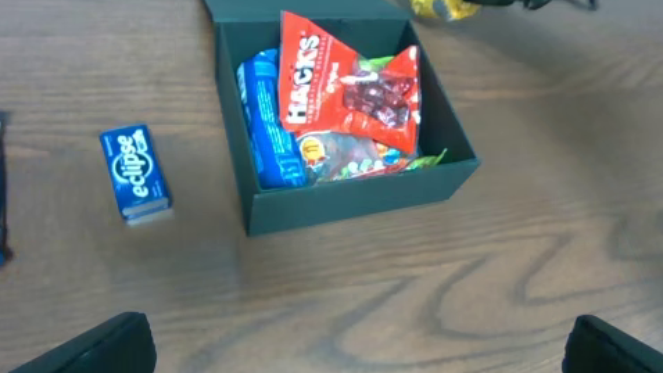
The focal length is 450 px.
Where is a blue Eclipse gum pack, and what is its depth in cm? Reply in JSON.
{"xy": [128, 149], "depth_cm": 38.1}
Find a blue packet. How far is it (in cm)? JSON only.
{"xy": [273, 143], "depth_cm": 39.4}
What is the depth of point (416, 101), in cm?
46.2
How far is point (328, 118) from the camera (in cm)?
43.1
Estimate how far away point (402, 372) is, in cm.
36.9
